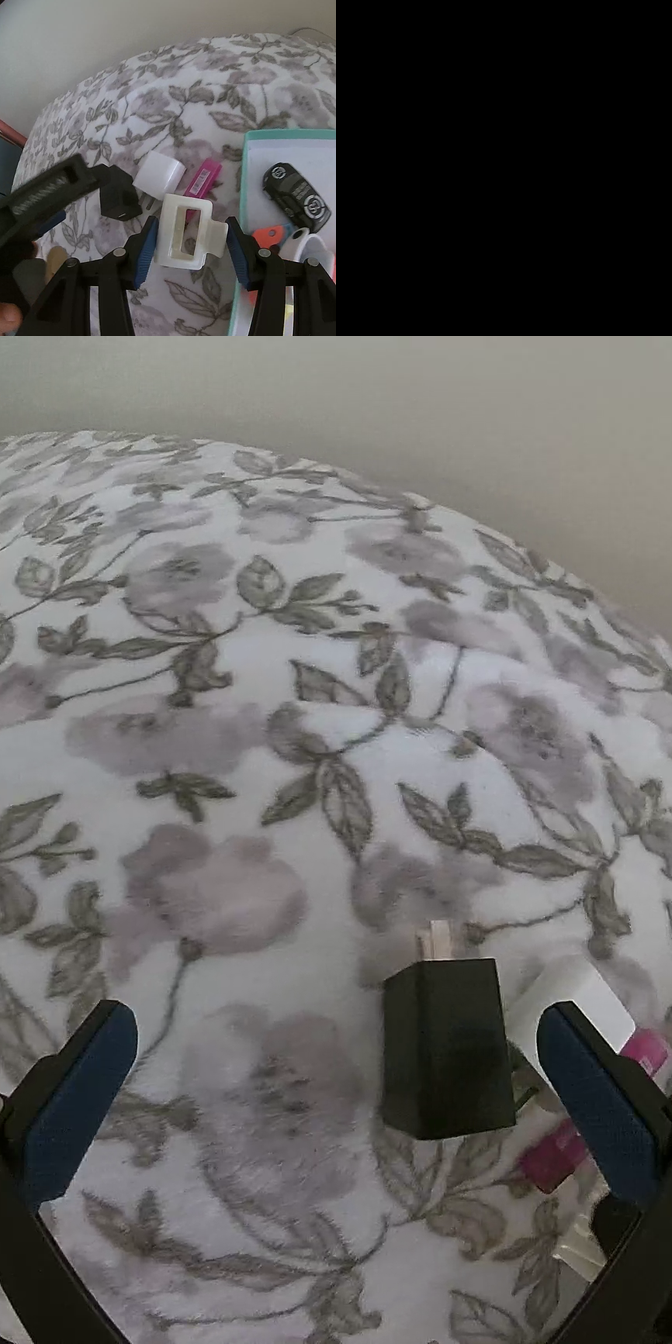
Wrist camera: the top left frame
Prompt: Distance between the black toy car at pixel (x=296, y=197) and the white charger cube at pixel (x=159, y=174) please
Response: 5.0 inches

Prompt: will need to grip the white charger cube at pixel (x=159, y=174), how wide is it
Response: 1.7 inches

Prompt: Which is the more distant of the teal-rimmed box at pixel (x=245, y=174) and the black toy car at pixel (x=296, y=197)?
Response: the teal-rimmed box

